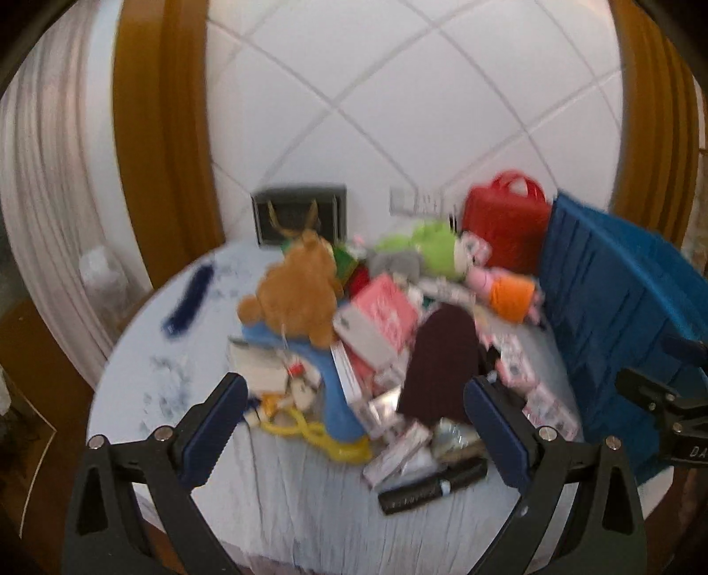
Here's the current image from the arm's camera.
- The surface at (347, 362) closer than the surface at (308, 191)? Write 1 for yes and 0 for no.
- 1
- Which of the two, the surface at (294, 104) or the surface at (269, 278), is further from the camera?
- the surface at (294, 104)
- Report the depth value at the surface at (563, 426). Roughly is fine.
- 0.31 metres
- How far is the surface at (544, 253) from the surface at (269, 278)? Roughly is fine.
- 0.66 metres
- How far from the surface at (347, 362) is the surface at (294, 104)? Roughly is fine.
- 0.69 metres
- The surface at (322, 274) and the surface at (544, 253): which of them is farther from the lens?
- the surface at (544, 253)
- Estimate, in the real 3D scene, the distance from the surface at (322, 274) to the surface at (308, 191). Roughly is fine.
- 0.44 metres
